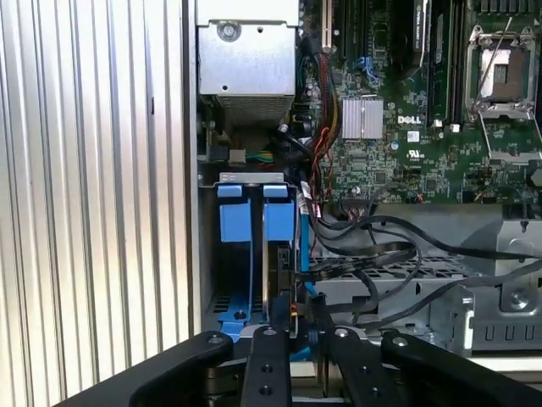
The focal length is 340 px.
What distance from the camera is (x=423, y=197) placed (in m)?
0.38

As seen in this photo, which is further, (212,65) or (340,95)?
(340,95)

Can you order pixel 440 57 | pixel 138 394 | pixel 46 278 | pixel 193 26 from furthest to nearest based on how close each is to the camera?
pixel 46 278 > pixel 440 57 > pixel 193 26 > pixel 138 394

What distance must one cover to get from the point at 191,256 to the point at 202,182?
0.166ft

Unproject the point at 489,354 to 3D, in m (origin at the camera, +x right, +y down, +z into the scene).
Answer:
(0.204, 0.137, 0.309)

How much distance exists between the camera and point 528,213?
1.264 ft

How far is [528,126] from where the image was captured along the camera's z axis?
0.38m

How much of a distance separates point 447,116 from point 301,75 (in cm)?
16.2

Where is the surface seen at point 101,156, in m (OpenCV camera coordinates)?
(-0.186, -0.057, 0.367)

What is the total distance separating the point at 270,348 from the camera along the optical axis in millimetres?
95

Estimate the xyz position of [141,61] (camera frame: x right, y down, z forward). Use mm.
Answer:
(-142, -160, 364)

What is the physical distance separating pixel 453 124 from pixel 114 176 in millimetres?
374

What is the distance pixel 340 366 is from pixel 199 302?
15.6cm

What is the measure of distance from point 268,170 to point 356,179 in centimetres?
11.4

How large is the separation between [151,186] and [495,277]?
343 millimetres

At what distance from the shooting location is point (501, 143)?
380 mm

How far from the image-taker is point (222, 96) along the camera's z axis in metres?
0.22

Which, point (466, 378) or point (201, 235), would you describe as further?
point (201, 235)

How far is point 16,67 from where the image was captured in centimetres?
35.5

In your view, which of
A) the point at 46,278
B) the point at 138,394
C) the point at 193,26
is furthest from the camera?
the point at 46,278

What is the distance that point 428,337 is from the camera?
294mm

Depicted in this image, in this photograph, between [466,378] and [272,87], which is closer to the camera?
[466,378]

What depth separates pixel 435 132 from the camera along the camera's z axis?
0.38m
